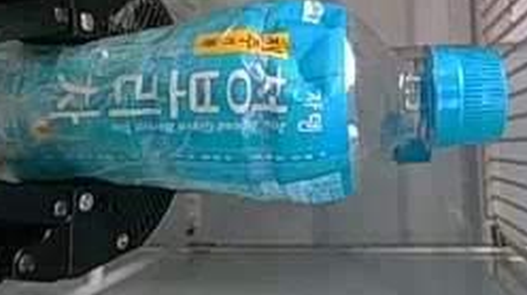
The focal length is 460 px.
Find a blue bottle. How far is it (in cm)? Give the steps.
Pixel: (243, 105)
Endpoints: (226, 9), (226, 192)
Apparent size = 192 - 9 = 183 px
Actual size ≈ 5.2 cm
Depth = focal length × actual size / apparent size = 460 × 5.2 / 183 = 13.1 cm
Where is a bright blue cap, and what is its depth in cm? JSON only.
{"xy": [462, 109], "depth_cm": 10.9}
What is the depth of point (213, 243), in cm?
44.5
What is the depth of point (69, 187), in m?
0.129
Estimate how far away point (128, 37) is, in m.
0.140
